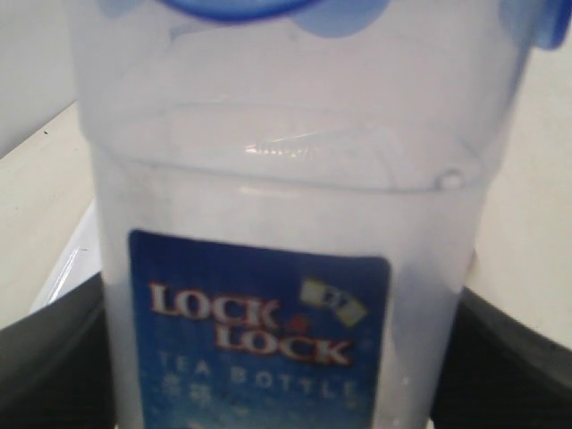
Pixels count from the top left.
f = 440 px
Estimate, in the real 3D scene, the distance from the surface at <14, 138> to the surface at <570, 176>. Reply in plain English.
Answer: The real-world distance between the surface at <14, 138> and the surface at <570, 176> is approximately 594 millimetres.
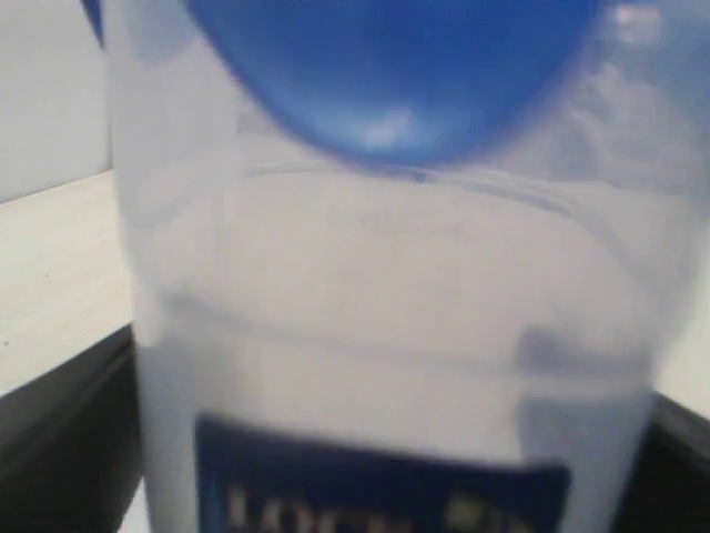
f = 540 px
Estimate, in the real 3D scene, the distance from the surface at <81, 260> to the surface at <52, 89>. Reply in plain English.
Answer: The real-world distance between the surface at <81, 260> and the surface at <52, 89> is approximately 211 millimetres.
